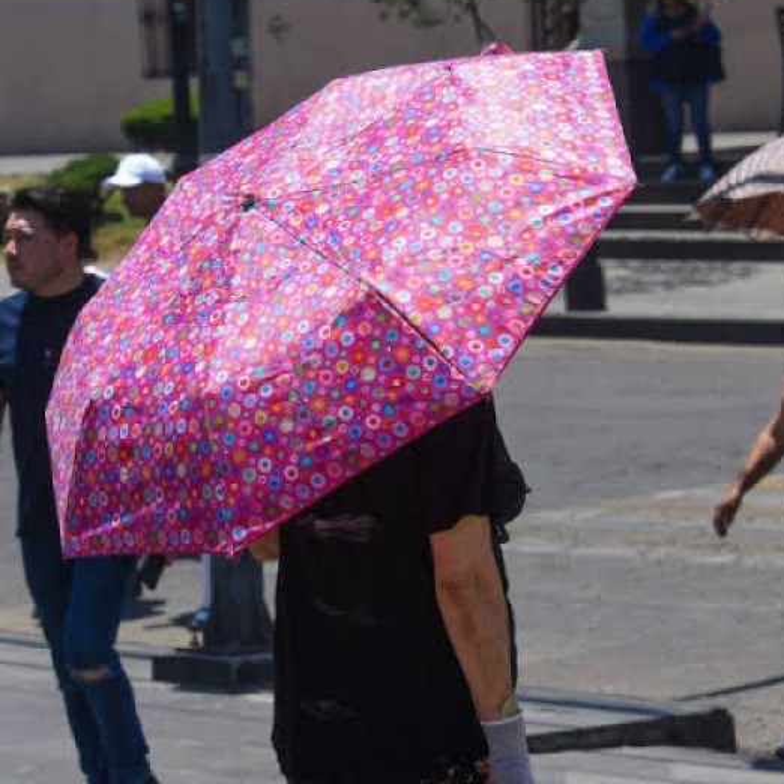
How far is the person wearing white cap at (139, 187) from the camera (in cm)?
1137.5
